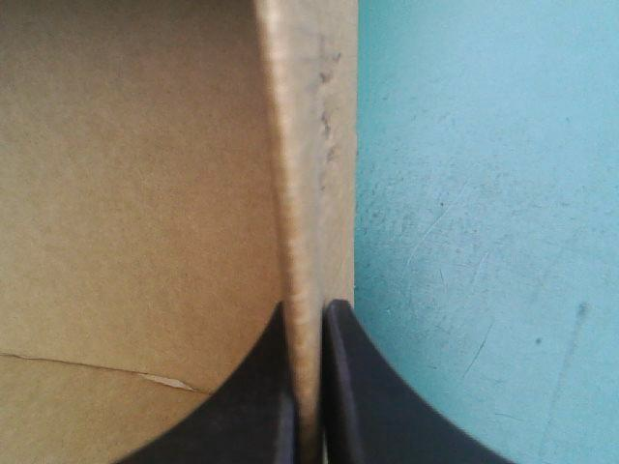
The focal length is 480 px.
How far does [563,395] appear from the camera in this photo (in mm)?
323

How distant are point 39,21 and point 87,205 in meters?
0.069

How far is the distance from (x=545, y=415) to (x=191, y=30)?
0.323 m

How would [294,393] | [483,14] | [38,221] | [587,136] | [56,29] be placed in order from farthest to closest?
[483,14] → [587,136] → [38,221] → [56,29] → [294,393]

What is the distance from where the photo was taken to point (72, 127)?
181 millimetres

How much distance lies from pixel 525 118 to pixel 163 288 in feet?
1.043

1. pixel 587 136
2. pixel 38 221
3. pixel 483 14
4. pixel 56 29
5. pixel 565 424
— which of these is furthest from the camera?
pixel 483 14

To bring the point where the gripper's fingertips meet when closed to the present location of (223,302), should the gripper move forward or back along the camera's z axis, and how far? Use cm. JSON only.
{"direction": "forward", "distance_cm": 6.6}

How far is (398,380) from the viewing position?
0.084 m

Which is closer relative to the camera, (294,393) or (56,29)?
(294,393)

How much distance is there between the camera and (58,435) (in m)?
0.179

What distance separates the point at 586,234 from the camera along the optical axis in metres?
0.350

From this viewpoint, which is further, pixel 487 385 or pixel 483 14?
pixel 483 14

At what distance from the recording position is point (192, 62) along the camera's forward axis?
161 mm

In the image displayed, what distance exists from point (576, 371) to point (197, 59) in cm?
31.7

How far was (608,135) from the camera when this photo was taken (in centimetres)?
36.8

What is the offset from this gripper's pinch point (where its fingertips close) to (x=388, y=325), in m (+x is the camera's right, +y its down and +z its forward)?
(0.058, 0.054, 0.234)

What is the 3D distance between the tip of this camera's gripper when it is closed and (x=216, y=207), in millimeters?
72

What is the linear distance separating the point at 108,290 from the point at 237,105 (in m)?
0.098

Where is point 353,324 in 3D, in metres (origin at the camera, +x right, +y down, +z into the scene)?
(0.010, 0.025, 0.105)

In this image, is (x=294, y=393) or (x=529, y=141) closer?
(x=294, y=393)

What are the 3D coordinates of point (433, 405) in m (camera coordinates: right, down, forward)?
(0.088, 0.137, 0.336)

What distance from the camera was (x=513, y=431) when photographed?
323 mm

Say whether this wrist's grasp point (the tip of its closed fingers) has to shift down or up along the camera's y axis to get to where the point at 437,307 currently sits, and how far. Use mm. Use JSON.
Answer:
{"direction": "down", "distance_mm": 41}

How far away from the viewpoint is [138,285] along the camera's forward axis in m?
0.195

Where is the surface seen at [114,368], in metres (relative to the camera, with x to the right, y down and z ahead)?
(-0.085, 0.070, 0.211)

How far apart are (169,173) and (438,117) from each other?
280mm
